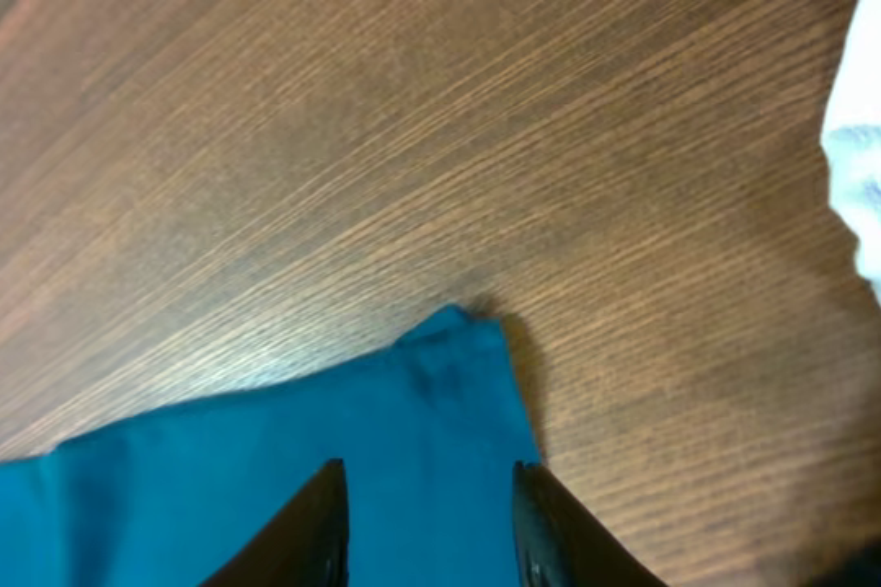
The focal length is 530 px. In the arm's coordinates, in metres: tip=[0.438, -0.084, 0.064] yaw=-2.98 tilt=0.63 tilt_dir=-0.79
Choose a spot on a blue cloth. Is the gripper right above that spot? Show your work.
Blue cloth: at (129, 511)
Spot straight below the gripper: (537, 421)
Offset right in the image ≈ -0.188 m
Offset up in the image ≈ -0.055 m
Image right, in the arm's axes = (cos(yaw), sin(yaw)) = (cos(-2.98), sin(-2.98)) = (-0.987, -0.161)
Image up, in the arm's axes = (-sin(yaw), cos(yaw)) = (0.161, -0.987)
Move = offset right × image right + offset up × image up = -0.188 × (-0.987, -0.161) + (-0.055) × (0.161, -0.987) = (0.177, 0.085) m
Goal = tip + move = (0.438, -0.084) + (0.177, 0.085) = (0.615, 0.001) m
Length of the move = √(0.177² + 0.085²) = 0.196 m
Lined up (within 0.02 m)? 0.196 ≥ 0.02, so no
